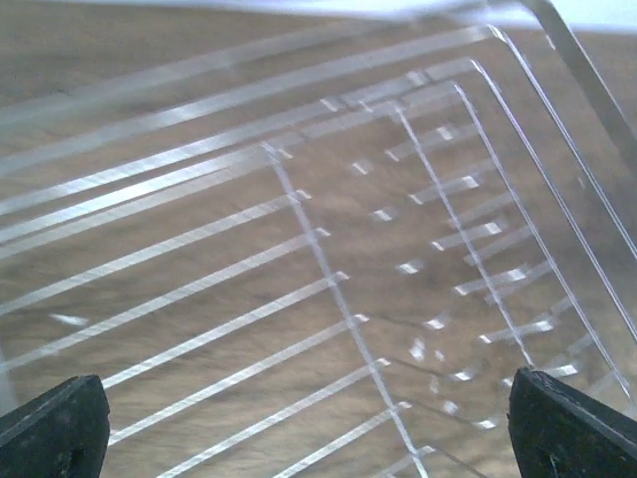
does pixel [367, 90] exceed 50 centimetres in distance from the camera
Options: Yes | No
No
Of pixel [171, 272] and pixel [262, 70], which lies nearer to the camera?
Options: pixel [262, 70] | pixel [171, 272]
pixel [171, 272]
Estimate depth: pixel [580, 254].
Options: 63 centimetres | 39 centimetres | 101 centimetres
39 centimetres
